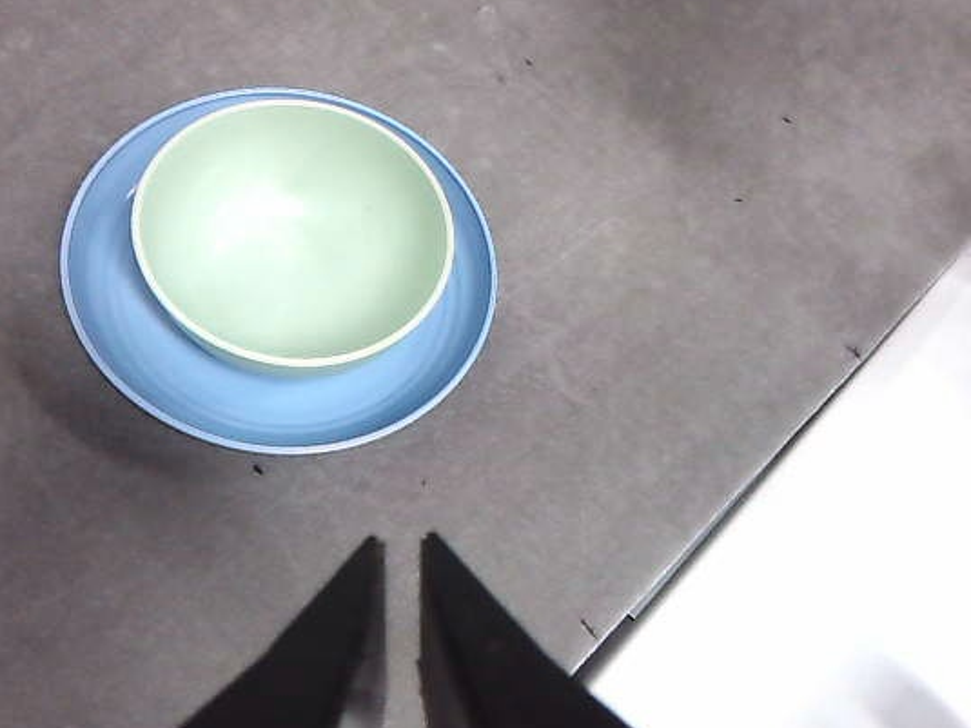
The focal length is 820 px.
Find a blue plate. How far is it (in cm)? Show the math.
Location: (227, 405)
Endpoints: (62, 271), (494, 271)
Size in pixels = 494 - 62 = 432 px
Actual size: about 19.5 cm
Depth = focal length * actual size / size in pixels = 820 * 19.5 / 432 = 37.0 cm
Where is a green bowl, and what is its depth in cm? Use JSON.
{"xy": [294, 229], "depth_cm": 41.5}
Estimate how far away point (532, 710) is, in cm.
7.6
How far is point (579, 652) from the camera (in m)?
0.352
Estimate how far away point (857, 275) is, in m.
0.469
